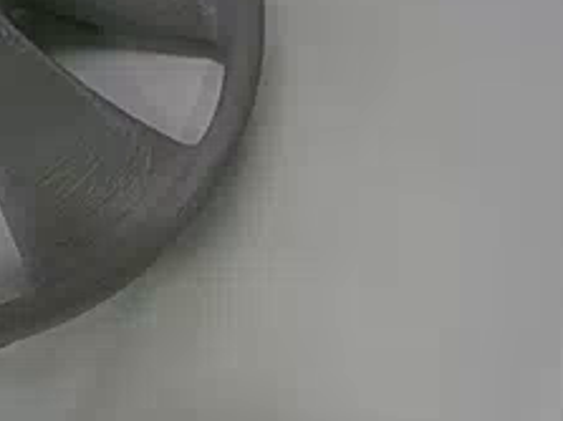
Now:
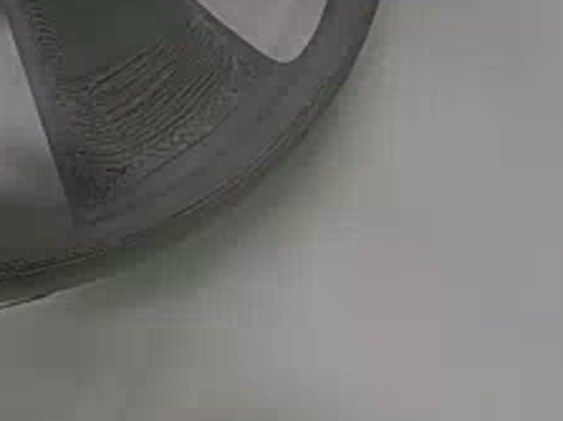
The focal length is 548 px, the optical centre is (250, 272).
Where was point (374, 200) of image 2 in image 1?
[277, 243]
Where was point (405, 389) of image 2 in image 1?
[313, 394]
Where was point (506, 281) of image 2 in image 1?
[394, 299]
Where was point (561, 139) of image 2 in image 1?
[436, 179]
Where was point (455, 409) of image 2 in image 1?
[358, 407]
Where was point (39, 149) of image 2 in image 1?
[1, 231]
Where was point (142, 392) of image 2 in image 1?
[96, 411]
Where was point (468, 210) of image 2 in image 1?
[358, 244]
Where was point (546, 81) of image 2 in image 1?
[419, 133]
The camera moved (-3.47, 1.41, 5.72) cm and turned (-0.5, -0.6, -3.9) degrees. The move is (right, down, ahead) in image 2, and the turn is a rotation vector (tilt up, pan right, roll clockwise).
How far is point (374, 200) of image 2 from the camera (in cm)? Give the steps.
Match in image 1: (277, 243)
Lens distortion: small
Corrected for the turn = (277, 243) rotated by (0.5, 0.6, 3.9) degrees = (285, 240)
Parallax in x = 285 − 374 = -89 px
Pixels from centre = 285 − 250 = 35 px
Depth = (focal length × move right − pixels from centre × move ahead) ÷ parallax = (548 × (-3.47) − 35 × 5.72) ÷ (-89) = (-1901.56 − 200.2) ÷ (-89) = -2101.76 ÷ (-89) = 23.6 cm
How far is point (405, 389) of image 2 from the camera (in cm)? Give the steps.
Match in image 1: (313, 394)
Lens distortion: small
Corrected for the turn = (313, 394) rotated by (0.5, 0.6, 3.9) degrees = (310, 393)
Parallax in x = 310 − 405 = -95 px
Pixels from centre = 310 − 250 = 60 px
Depth = (focal length × move right − pixels from centre × move ahead) ÷ parallax = (548 × (-3.47) − 60 × 5.72) ÷ (-95) = (-1901.56 − 343.2) ÷ (-95) = -2244.76 ÷ (-95) = 23.6 cm
